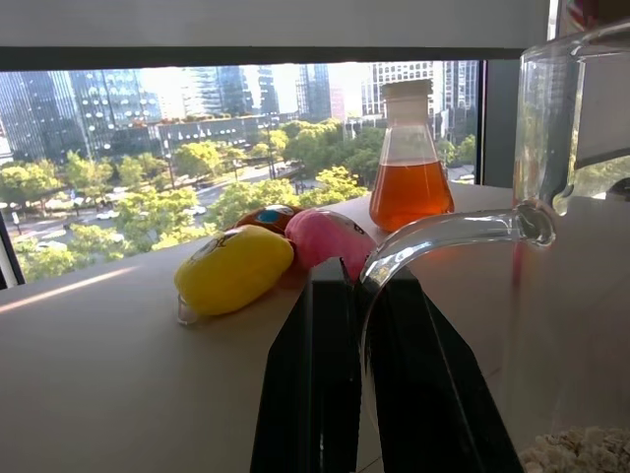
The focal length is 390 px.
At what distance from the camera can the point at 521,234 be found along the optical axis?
8.1cm

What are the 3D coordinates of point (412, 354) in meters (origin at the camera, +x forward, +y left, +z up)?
(0.064, -0.015, -0.019)

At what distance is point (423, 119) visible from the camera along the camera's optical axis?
40.6 centimetres

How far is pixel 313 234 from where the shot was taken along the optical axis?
0.328 metres

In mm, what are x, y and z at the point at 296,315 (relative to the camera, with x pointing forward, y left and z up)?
(75, 4, -15)

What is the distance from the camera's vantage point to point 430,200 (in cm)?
41.3

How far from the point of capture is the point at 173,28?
21.16 inches

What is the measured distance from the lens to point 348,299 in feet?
0.241

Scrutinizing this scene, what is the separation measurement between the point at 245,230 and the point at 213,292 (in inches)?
2.19

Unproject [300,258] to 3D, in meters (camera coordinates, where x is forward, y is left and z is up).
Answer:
(0.335, 0.014, -0.018)

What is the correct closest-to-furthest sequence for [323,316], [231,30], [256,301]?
[323,316]
[256,301]
[231,30]

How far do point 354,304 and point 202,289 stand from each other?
24.1 centimetres

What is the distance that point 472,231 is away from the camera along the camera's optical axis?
0.082m

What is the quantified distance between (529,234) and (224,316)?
0.864 ft

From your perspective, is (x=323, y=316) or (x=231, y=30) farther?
(x=231, y=30)

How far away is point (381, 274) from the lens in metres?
0.081

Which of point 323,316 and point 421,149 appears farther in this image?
point 421,149

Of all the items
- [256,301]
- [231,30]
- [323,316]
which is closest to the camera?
[323,316]

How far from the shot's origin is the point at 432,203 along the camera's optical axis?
1.356 feet

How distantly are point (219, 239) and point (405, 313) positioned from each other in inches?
10.33

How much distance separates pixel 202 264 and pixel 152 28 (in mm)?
391

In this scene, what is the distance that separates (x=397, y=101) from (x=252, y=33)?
312 millimetres
